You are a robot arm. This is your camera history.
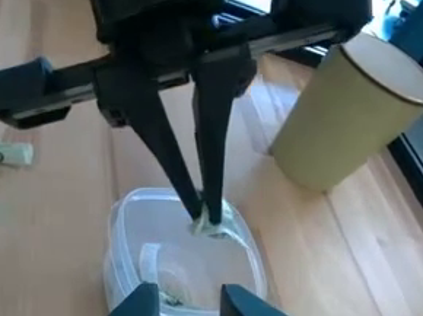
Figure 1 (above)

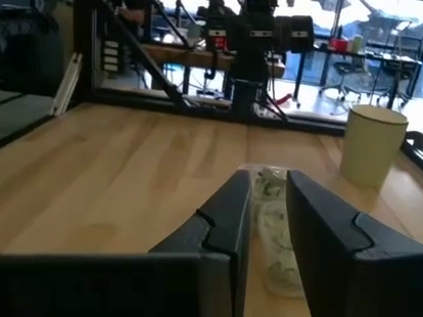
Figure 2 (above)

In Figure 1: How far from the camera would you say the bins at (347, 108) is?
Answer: 38.0 cm
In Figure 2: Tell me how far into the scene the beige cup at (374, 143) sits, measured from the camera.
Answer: 52.0 cm
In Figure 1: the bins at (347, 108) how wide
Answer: 8.5 cm
